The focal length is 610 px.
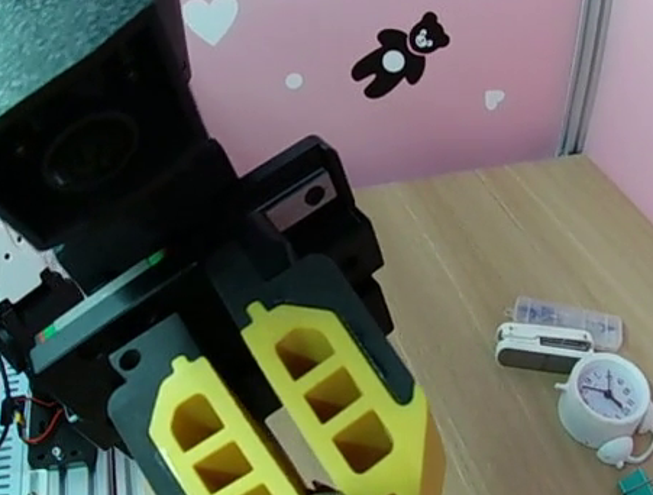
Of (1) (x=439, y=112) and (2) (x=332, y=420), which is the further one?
(1) (x=439, y=112)

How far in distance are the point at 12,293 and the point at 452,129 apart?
664mm

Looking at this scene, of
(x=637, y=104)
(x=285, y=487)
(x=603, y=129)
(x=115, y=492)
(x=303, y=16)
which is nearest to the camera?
(x=285, y=487)

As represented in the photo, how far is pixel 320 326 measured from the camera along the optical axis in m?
0.128

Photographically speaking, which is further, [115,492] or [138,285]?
[115,492]

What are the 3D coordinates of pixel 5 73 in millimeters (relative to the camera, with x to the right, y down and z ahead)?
(-44, -24, 73)

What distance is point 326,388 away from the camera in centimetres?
12.5

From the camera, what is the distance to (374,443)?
0.402 ft

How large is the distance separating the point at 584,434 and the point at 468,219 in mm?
343

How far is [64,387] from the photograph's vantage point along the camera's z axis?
5.40 inches

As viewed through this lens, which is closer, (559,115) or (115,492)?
(115,492)

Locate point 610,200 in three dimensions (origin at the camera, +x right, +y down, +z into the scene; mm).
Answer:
(411, -70, 811)

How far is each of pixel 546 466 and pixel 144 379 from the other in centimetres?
47.3

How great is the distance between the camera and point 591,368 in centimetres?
53.9

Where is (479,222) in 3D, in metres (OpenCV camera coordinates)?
(0.198, -0.033, 0.770)

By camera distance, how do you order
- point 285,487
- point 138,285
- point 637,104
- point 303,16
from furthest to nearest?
point 637,104 > point 303,16 > point 138,285 > point 285,487

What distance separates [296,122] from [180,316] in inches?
27.43

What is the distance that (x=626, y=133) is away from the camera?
32.28 inches

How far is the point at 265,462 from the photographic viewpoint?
11.6 centimetres

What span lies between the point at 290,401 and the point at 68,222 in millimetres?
57

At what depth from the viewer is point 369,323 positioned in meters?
0.128

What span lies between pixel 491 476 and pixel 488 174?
481 mm

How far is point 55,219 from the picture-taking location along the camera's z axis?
98mm
